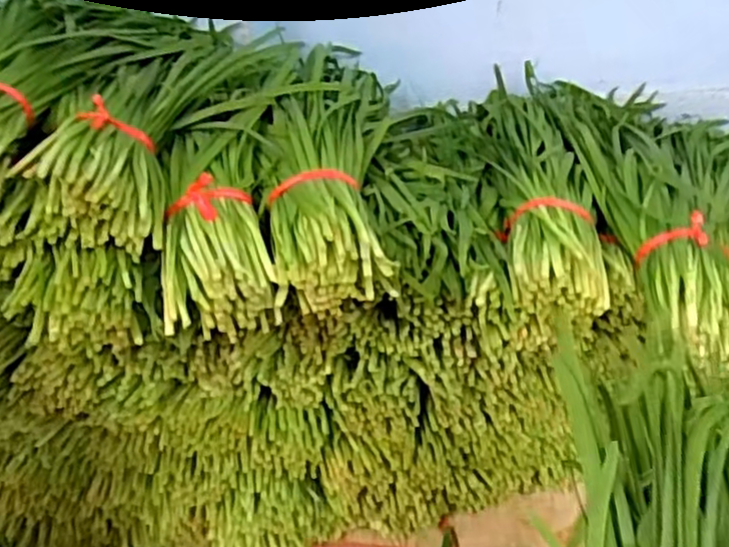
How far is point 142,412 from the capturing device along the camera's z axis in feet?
2.39

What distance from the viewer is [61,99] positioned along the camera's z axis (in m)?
0.66

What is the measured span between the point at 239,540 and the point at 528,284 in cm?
44.2

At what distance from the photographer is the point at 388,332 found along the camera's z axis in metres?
0.76

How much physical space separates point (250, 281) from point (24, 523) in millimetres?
461

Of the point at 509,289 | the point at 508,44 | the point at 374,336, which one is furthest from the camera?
the point at 508,44

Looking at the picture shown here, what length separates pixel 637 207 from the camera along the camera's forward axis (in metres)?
0.75

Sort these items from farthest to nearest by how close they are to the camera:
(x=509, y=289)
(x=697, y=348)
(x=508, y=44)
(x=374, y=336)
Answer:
1. (x=508, y=44)
2. (x=374, y=336)
3. (x=509, y=289)
4. (x=697, y=348)

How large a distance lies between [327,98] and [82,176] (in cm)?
29.1

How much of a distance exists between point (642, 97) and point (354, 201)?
550mm

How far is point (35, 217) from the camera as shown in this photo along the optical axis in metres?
0.58

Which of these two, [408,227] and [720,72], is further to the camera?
[720,72]

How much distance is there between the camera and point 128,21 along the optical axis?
2.603 feet

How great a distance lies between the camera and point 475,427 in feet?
2.65

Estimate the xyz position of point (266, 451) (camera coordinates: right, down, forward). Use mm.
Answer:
(-107, 195, 769)

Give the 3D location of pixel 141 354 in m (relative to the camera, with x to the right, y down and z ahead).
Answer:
(-0.221, 0.080, 0.697)

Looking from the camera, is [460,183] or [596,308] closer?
[596,308]

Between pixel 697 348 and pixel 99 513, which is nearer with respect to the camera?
pixel 697 348

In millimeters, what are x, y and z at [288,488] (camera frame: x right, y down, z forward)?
(-85, 242, 789)

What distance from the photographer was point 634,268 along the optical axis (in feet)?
2.37

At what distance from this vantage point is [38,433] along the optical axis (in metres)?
0.76

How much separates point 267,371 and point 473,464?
27.1 centimetres

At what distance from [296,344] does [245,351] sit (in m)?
0.06
